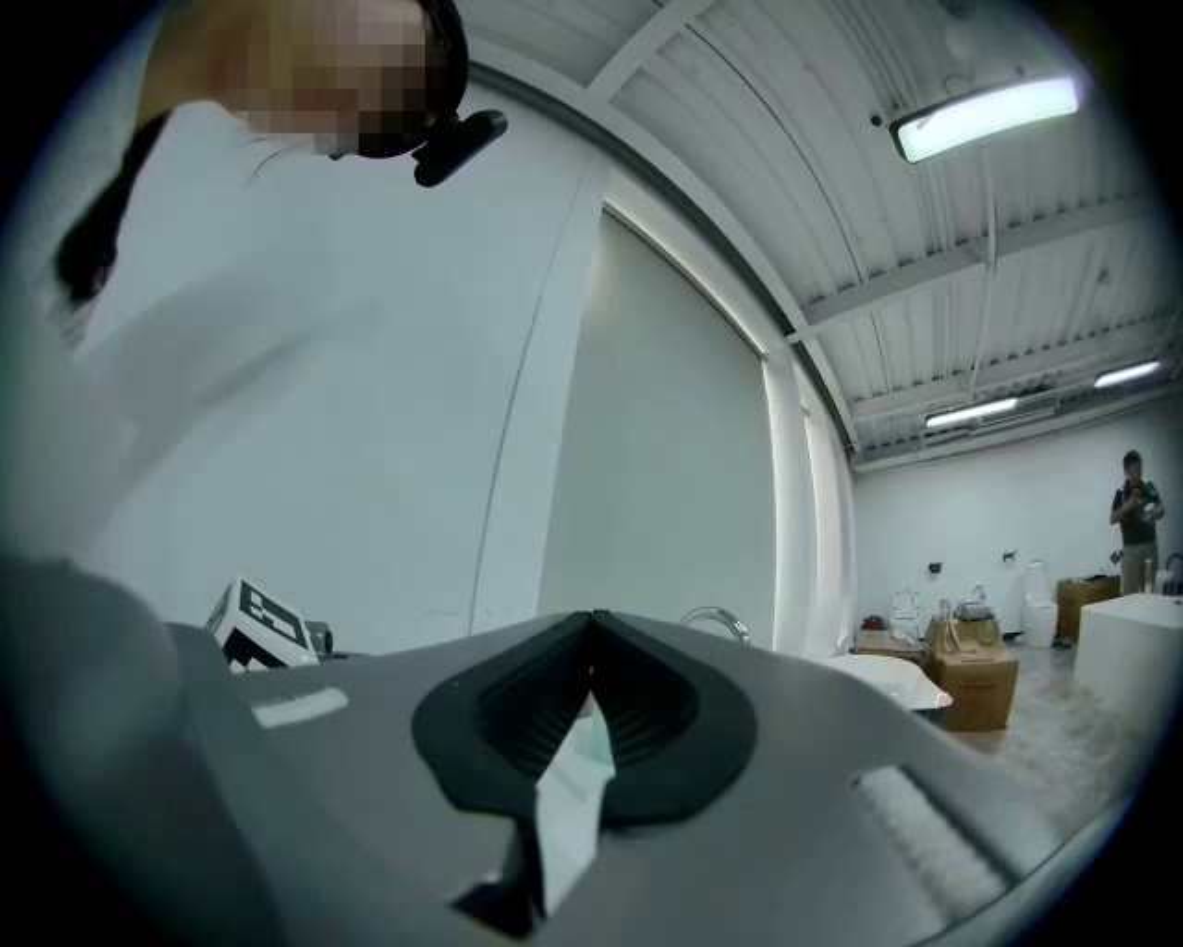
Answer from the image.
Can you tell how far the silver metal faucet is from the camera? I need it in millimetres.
430
